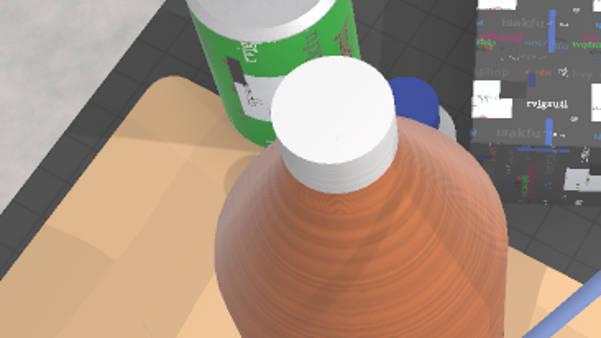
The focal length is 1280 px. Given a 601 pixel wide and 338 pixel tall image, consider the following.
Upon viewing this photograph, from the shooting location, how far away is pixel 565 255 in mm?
622

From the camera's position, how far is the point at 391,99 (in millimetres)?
312

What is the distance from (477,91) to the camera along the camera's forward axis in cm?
59.8

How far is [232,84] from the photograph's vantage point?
61.6cm

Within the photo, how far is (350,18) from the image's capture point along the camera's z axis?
1.993ft
